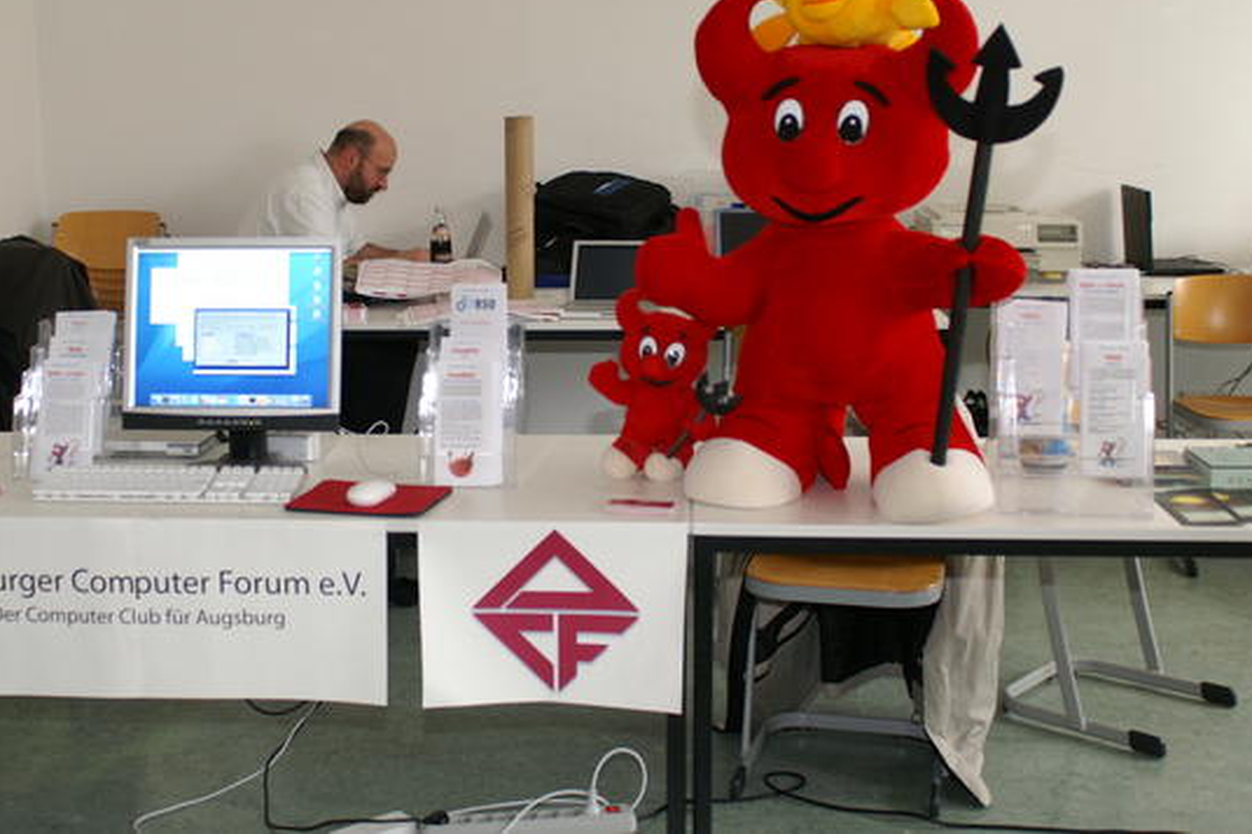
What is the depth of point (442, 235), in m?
6.269
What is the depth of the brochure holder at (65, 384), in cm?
320.8
